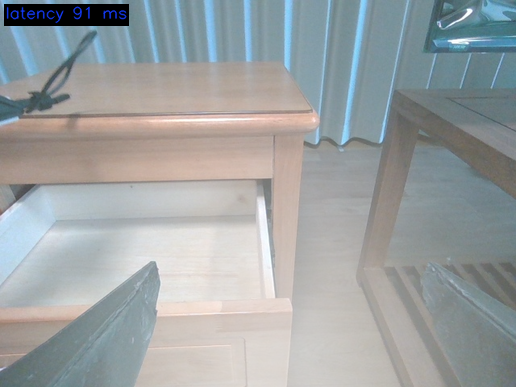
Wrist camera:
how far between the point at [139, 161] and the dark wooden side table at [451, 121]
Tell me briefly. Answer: My estimate is 41.7 cm.
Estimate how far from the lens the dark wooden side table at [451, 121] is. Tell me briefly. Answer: Looks like 42.9 cm.
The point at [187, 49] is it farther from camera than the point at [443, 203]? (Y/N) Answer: Y
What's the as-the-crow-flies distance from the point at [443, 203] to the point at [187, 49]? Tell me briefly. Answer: Roughly 117.8 cm.
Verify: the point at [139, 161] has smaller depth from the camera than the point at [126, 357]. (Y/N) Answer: N
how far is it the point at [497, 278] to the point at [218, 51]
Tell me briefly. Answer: Just about 126.1 cm.
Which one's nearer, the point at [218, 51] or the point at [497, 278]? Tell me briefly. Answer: The point at [497, 278], I think.
